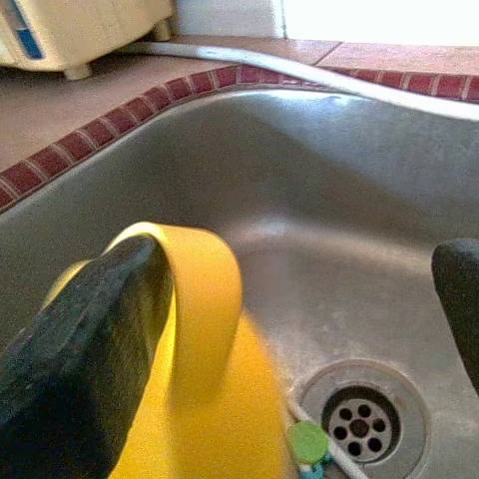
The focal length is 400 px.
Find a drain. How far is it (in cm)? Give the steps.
Position in the image: (370, 409)
Endpoints: (328, 366), (419, 461)
Size in pixels = sqrt((419 - 328)^2 + (461 - 366)^2) = 132 px
True size: about 8.4 cm
Distance = focal length * true size / size in pixels = 400 * 8.4 / 132 = 25.5 cm
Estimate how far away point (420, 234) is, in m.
0.315
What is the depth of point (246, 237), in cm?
37.4
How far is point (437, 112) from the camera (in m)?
0.247
